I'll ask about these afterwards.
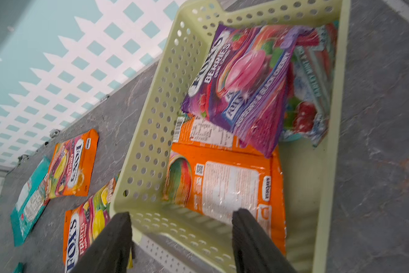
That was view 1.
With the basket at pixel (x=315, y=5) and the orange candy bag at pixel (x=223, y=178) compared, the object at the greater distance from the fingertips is the basket.
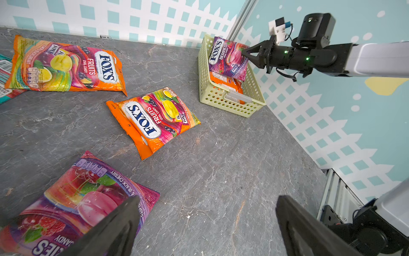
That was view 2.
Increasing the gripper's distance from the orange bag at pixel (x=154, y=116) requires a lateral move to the right.
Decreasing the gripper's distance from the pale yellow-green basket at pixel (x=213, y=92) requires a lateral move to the right.
